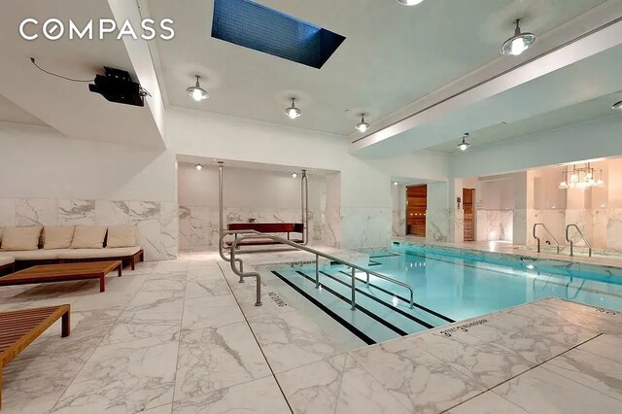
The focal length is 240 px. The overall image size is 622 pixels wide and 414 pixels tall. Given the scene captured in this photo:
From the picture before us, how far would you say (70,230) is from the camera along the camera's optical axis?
168 inches

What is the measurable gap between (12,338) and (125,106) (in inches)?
109

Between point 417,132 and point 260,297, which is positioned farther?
point 417,132

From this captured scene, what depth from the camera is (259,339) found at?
1829 millimetres

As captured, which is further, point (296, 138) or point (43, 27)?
point (296, 138)

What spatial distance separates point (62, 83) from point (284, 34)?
2.58 m

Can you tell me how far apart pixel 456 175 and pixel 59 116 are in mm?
9718

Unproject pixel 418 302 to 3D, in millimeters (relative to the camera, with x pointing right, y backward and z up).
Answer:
(1628, -3672, -1451)

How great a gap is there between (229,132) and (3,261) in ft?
12.9

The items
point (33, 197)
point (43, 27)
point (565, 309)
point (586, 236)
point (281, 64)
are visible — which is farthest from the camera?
point (586, 236)

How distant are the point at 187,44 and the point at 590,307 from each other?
5.52 m

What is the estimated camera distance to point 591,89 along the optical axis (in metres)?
3.11

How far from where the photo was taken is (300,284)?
172 inches

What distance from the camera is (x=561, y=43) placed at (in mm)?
2662

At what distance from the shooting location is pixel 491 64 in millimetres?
3322

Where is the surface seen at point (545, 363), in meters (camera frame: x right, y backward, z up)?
(1.53, -1.58, -1.03)

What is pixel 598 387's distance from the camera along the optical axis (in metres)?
1.38

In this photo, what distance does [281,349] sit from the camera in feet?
5.55

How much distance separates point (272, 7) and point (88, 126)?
3521 millimetres

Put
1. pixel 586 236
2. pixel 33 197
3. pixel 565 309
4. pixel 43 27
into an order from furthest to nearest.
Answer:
pixel 586 236, pixel 33 197, pixel 565 309, pixel 43 27

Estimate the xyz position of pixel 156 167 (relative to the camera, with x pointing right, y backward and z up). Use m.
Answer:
(-3.08, -4.85, 0.79)

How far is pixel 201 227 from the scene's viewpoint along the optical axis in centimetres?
715
